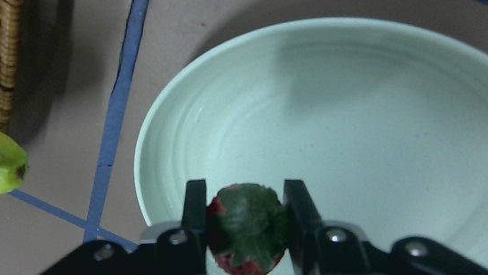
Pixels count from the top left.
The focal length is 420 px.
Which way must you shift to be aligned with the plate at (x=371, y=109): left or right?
Right

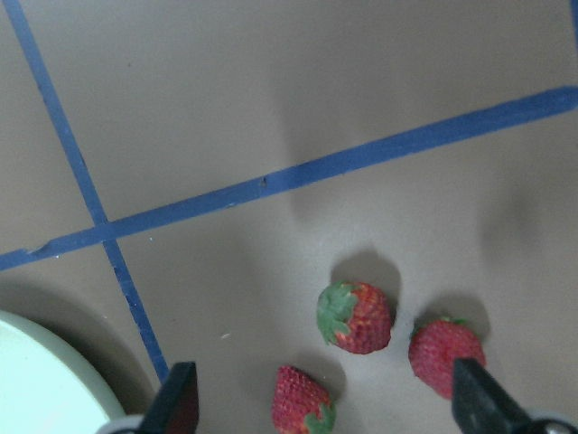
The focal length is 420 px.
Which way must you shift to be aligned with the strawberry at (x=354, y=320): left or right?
Right

